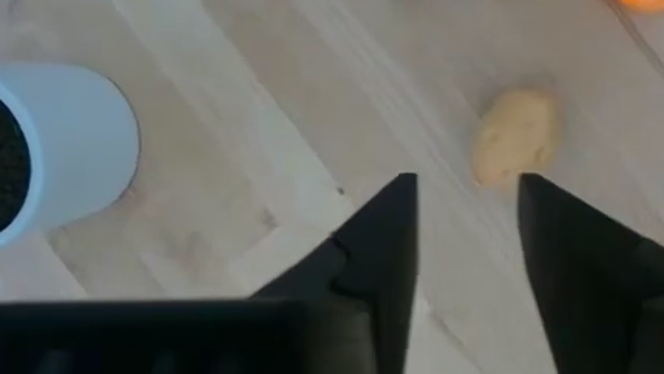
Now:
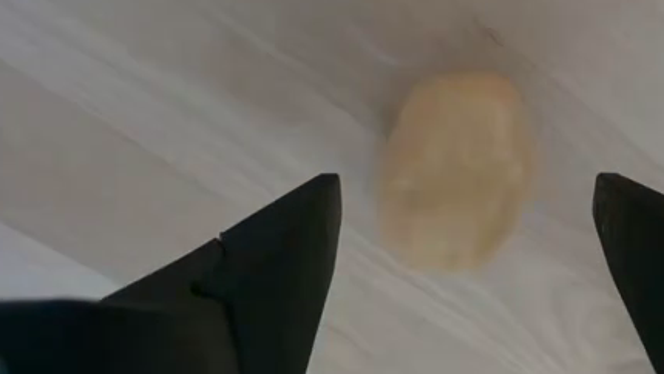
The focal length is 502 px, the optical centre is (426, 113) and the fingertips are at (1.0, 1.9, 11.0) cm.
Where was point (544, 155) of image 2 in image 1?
[570, 159]
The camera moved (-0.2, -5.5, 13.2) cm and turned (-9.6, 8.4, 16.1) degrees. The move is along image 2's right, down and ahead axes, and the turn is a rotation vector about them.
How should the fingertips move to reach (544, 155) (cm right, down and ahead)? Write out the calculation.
Match in image 1: (570, 159)
Lens distortion: small
With the camera's turn undone = (570, 159) rotated by (9.6, -8.4, -16.1) degrees = (490, 45)
Shift in y = 45 - 155 = -110 px
Pixels from centre = 45 - 113 = -68 px
Depth = (focal length × move down - pixels from centre × move ahead) / shift = (502 × (-5.5) - (-68) × 13.2) / (-110) = (-2761 - (-897.6)) / (-110) = -1863.4 / (-110) = 16.9 cm
Right of the camera = (x - centre x) × depth / focal length = (544 - 426) × 16.9 / 502 = 4.0 cm
Down from the camera = (y - centre y) × depth / focal length = (155 - 113) × 16.9 / 502 = 1.4 cm
From the fingertips = (right, down, depth) - fingertips = (4.0, 1.4, 16.9) - (1.0, 1.9, 11.0) = (3.0, -0.5, 5.9) cm
Is that point where the fingertips would close? no
